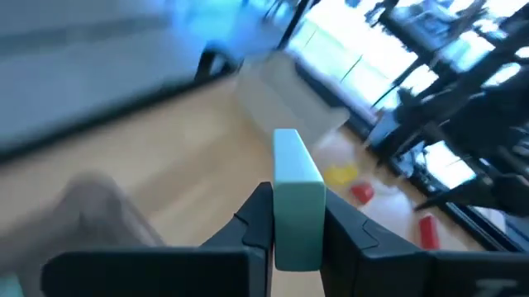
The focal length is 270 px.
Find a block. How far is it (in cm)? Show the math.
Location: (294, 178)
Edge pixels: (273, 200), (325, 200)
Span in the image = 325 - 273 = 52 px
Real span: about 1.5 cm
Distance from the camera = focal length * real span / span in the image = 270 * 1.5 / 52 = 7.8 cm
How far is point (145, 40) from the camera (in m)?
2.000
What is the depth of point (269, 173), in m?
0.476
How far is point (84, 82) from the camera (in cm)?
154.2
